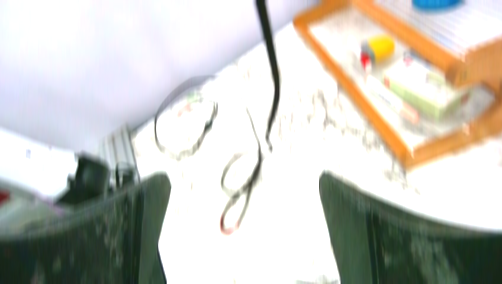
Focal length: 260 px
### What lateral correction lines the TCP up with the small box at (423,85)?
right: 26.1 centimeters

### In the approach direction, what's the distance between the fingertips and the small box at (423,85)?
22.8 centimeters

